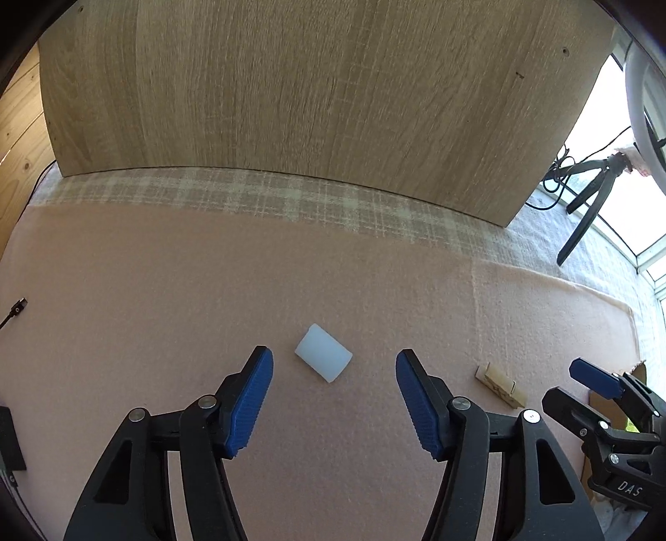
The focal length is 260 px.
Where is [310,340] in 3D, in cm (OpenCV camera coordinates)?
(-1.3, 3.1, 13.8)

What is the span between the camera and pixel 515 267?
7.78 inches

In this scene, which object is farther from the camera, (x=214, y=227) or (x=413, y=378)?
(x=214, y=227)

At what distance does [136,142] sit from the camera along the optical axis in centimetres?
14.4

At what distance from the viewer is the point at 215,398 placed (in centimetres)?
7.6

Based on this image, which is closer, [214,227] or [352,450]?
[352,450]

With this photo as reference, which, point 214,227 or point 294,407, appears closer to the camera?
point 294,407

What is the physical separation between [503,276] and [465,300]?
5.8cm

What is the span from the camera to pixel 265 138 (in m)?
0.160

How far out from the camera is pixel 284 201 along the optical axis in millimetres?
176

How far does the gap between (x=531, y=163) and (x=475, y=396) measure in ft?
0.638

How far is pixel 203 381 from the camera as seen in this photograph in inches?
4.63

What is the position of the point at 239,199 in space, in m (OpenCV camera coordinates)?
(-0.069, -0.061, 0.169)

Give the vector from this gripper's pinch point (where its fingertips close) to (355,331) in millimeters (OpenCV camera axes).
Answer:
(12, -7, 16)

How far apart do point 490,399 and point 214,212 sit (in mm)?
234

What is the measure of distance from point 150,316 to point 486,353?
8.84 inches

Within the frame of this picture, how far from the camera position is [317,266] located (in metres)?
0.159

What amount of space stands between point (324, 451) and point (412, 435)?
0.052m

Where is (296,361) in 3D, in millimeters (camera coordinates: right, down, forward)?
(-21, 42, 133)

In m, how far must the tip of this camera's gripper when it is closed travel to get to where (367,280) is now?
0.053

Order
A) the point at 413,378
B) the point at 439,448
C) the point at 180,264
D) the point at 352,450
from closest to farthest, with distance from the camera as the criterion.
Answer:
the point at 439,448 → the point at 413,378 → the point at 352,450 → the point at 180,264

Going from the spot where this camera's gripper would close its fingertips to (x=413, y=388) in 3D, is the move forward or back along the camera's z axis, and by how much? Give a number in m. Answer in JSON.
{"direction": "back", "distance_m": 0.040}

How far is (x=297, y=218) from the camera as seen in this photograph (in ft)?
0.565

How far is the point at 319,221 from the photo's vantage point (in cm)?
17.5

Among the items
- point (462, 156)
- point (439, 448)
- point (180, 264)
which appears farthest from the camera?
point (462, 156)

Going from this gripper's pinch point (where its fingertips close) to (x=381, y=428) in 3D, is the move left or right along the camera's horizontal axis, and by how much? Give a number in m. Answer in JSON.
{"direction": "right", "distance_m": 0.027}

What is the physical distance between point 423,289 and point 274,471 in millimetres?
145
